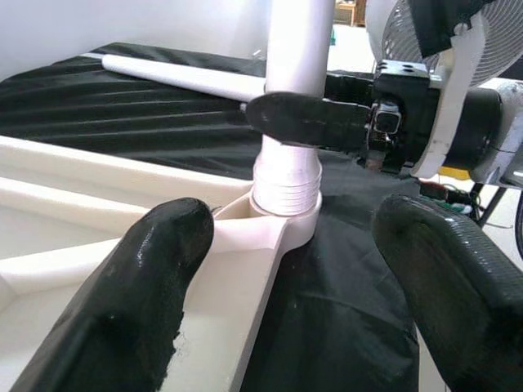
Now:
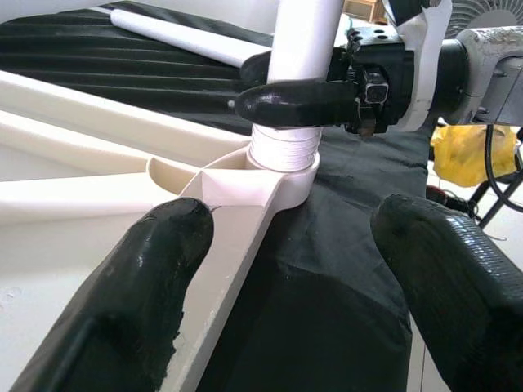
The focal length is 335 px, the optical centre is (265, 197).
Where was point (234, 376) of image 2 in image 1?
out of view
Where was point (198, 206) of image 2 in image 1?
on the gripper
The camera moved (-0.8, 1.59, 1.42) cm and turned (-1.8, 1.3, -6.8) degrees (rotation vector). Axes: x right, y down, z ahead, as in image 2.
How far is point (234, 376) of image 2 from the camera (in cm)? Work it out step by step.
Match in image 1: out of view, so can't triangulate
Estimated depth ≈ 16.8 cm
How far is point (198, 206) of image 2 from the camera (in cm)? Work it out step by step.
Match in image 1: it moves with the camera, so can't triangulate
Estimated depth ≈ 9.3 cm
